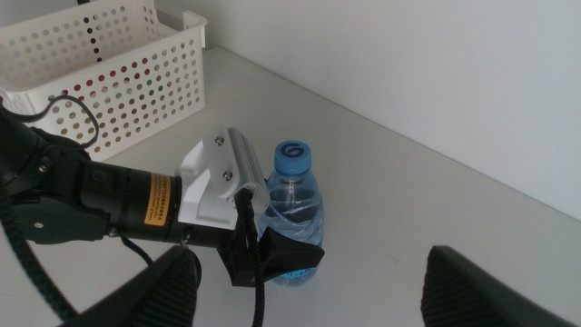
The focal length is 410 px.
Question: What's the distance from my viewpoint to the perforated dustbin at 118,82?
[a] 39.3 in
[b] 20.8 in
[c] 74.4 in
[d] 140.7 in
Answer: [b]

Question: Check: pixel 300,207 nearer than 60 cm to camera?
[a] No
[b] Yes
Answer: [b]

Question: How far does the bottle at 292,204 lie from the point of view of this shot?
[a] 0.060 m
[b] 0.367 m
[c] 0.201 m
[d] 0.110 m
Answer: [b]

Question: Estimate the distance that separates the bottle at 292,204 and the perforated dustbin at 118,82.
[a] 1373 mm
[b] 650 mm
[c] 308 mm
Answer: [c]

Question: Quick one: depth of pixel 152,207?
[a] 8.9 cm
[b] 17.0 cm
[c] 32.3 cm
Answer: [c]

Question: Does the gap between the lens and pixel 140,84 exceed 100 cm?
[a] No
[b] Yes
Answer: [a]

